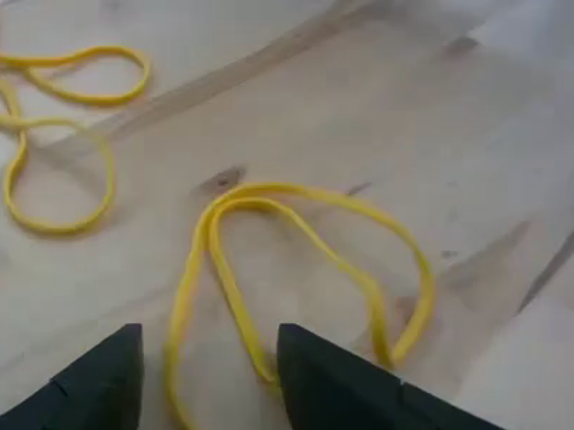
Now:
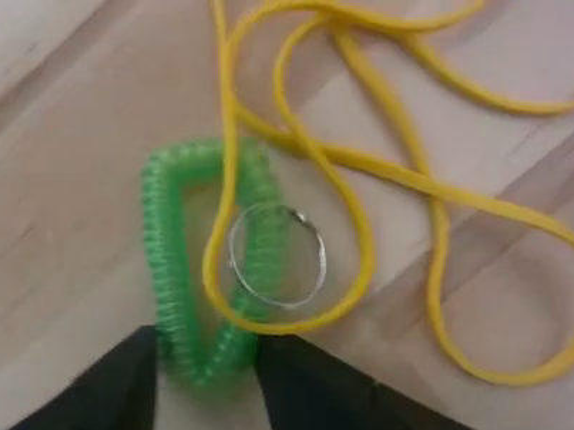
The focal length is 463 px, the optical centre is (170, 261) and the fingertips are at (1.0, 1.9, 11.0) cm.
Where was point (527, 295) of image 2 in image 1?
[78, 185]
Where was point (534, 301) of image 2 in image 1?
[82, 187]
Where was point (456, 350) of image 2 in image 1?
[14, 207]
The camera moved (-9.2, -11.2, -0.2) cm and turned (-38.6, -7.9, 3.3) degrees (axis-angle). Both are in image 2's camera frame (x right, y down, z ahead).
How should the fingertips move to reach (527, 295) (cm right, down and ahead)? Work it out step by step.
In image 1: (78, 185)
Lens distortion: small
With the camera's turn undone = (78, 185) rotated by (38.6, 7.9, -3.3) degrees = (101, -236)
Parallax in y = -236 − 295 = -531 px
Pixels from centre = -236 − 261 = -497 px
Depth = (focal length × move down − pixels from centre × move ahead) ÷ parallax = (463 × (-11.2) − (-497) × (-0.2)) ÷ (-531) = (-5185.6 − 99.4) ÷ (-531) = -5285 ÷ (-531) = 10.0 cm
Right of the camera = (x − centre x) × depth ÷ focal length = (527 − 170) × 10.0 ÷ 463 = 7.7 cm
Down from the camera = (y − centre y) × depth ÷ focal length = (295 − 261) × 10.0 ÷ 463 = 0.7 cm
Offset = (right, down, depth) − fingertips = (7.7, 0.7, 10.0) − (1.0, 1.9, 11.0) = (6.7, -1.2, -1.0) cm
If I closed now, would that point be between the fingertips? no
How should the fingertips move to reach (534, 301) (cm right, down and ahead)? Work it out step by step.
In image 1: (82, 187)
Lens distortion: small
With the camera's turn undone = (82, 187) rotated by (38.6, 7.9, -3.3) degrees = (107, -233)
Parallax in y = -233 − 301 = -534 px
Pixels from centre = -233 − 261 = -494 px
Depth = (focal length × move down − pixels from centre × move ahead) ÷ parallax = (463 × (-11.2) − (-494) × (-0.2)) ÷ (-534) = (-5185.6 − 98.8) ÷ (-534) = -5284.4 ÷ (-534) = 9.9 cm
Right of the camera = (x − centre x) × depth ÷ focal length = (534 − 170) × 9.9 ÷ 463 = 7.8 cm
Down from the camera = (y − centre y) × depth ÷ focal length = (301 − 261) × 9.9 ÷ 463 = 0.9 cm
Offset = (right, down, depth) − fingertips = (7.8, 0.9, 9.9) − (1.0, 1.9, 11.0) = (6.8, -1.0, -1.1) cm
If I closed now, would that point be between the fingertips? no
